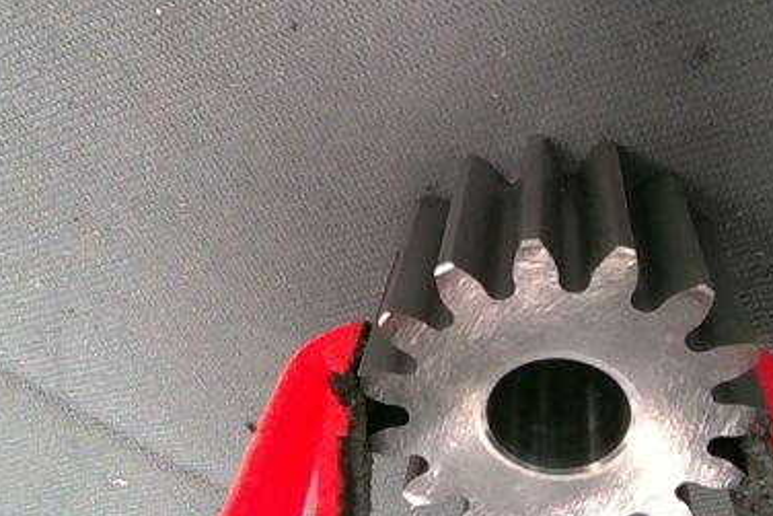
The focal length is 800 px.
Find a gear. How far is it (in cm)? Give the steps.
Pixel: (543, 307)
Edge pixels: (374, 340), (756, 354)
Apparent size = √((756 - 374)² + (354 - 340)²) = 382 px
Actual size ≈ 3.8 cm
Distance = focal length × actual size / apparent size = 800 × 3.8 / 382 = 8.0 cm
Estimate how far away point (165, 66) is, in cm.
9.6
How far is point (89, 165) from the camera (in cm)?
10.3
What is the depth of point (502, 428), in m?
0.083
